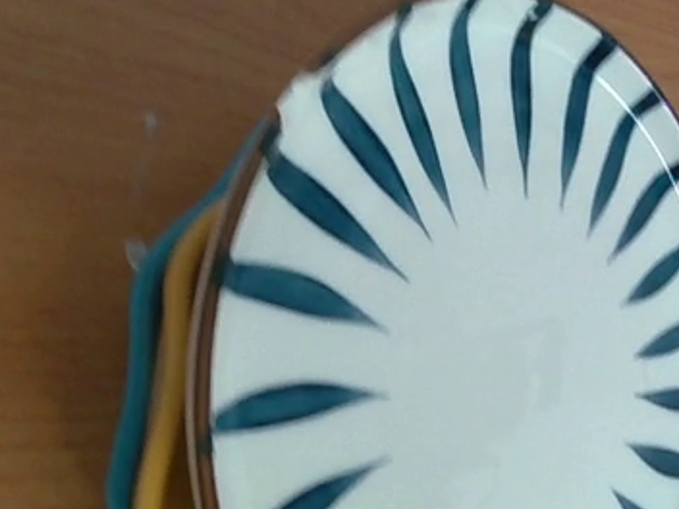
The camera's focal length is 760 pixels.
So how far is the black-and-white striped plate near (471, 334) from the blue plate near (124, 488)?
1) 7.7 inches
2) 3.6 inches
2

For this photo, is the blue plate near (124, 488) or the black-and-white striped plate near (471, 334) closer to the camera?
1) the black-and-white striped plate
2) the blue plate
2

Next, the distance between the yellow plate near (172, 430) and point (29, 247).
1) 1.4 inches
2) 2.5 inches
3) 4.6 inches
2

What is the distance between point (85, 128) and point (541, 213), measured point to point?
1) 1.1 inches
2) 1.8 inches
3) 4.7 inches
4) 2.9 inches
3

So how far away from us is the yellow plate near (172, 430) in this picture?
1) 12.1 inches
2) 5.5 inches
2

